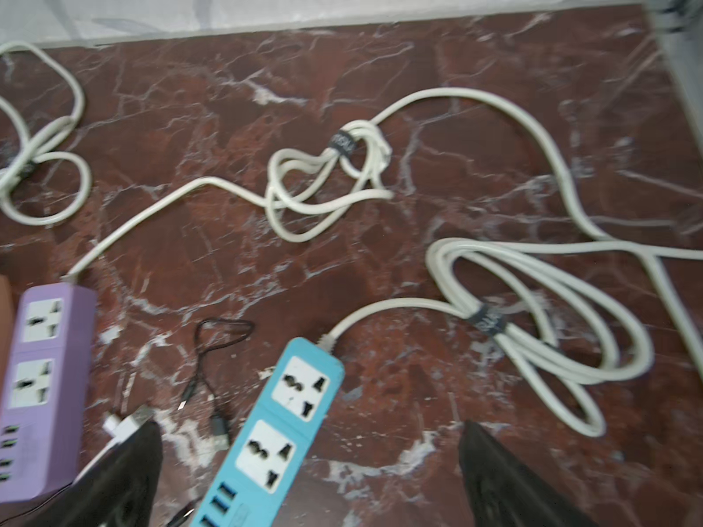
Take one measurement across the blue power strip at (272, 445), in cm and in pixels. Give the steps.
Physical size ~ 4.9 cm
Edges: (242, 429), (302, 462)
Apparent size = sqrt((302 - 242)**2 + (462 - 429)**2) = 68 px
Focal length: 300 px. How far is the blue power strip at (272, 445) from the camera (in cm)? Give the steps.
Distance from the camera = focal length * physical size / apparent size = 300 * 4.9 / 68 = 21.6 cm
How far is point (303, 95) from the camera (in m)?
0.349
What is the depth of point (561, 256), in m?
0.263
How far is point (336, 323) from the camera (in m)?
0.267
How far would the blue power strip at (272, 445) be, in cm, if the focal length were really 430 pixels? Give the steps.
Distance from the camera = focal length * physical size / apparent size = 430 * 4.9 / 68 = 31.0 cm
